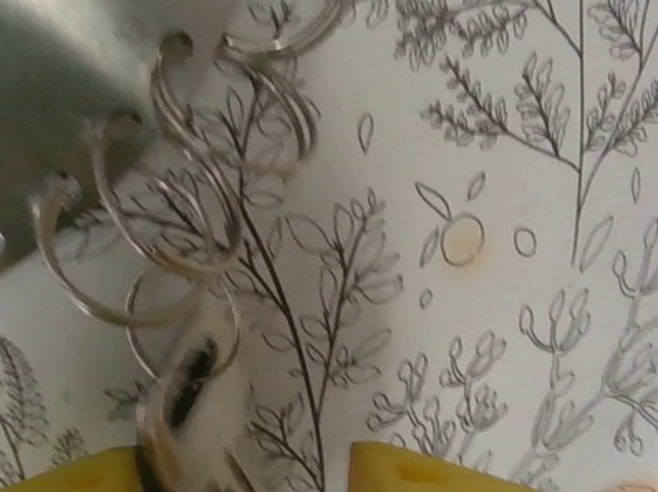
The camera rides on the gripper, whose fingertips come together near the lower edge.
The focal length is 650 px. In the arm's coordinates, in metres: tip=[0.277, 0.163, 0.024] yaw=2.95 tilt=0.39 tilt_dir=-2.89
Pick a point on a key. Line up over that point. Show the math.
Key: pixel (204, 403)
Going straight down, the gripper lands at: (236, 453)
Offset right in the image ≈ -0.005 m
Offset up in the image ≈ 0.009 m
Image right, in the arm's axes = (cos(yaw), sin(yaw)) = (cos(2.95), sin(2.95)) = (-0.982, 0.190)
Image up, in the arm's axes = (-sin(yaw), cos(yaw)) = (-0.190, -0.982)
Move = offset right × image right + offset up × image up = -0.005 × (-0.982, 0.190) + 0.009 × (-0.190, -0.982) = (0.003, -0.010) m
Target = tip + move = (0.277, 0.163) + (0.003, -0.010) = (0.280, 0.153) m
Distance to move = √(0.003² + (-0.010)²) = 0.010 m
Lined up to begin with (within 0.02 m)? 0.010 < 0.02, so yes
